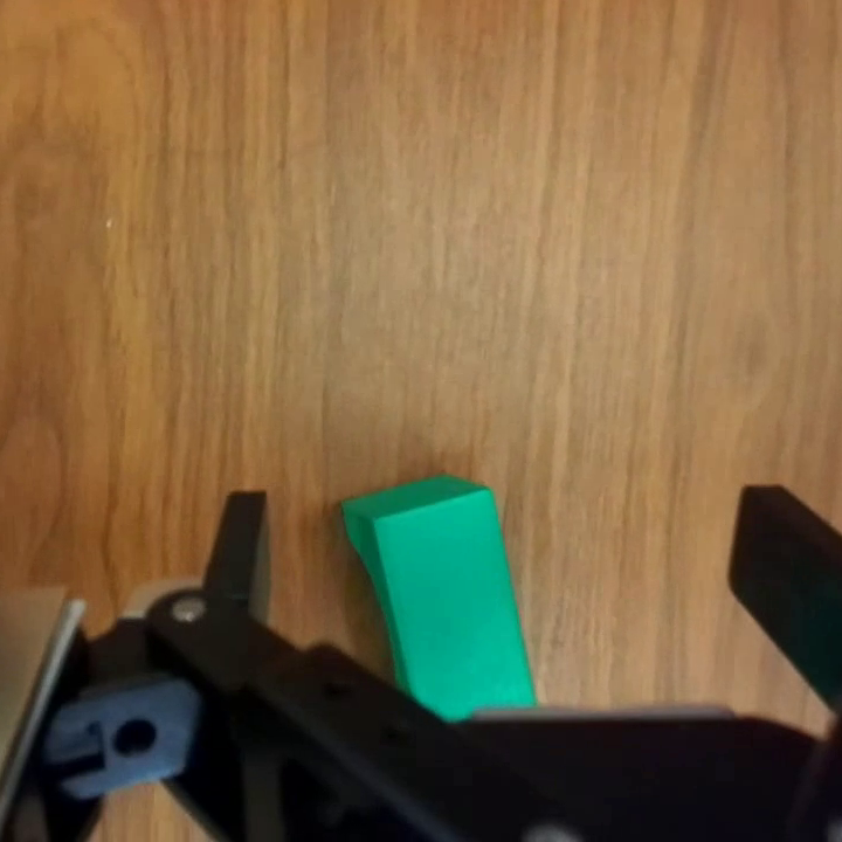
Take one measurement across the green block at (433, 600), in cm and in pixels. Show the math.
Physical size: about 3.3 cm
Edges: (382, 612), (513, 584)
Size in pixels = sqrt((513 - 382)^2 + (612 - 584)^2) = 134 px
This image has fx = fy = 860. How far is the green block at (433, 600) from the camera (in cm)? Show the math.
Distance = focal length * physical size / size in pixels = 860 * 3.3 / 134 = 21.2 cm
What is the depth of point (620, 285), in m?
0.242
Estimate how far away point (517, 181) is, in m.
0.234
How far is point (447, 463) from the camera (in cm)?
23.2
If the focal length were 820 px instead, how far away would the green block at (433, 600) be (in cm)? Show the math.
Distance = focal length * physical size / size in pixels = 820 * 3.3 / 134 = 20.2 cm
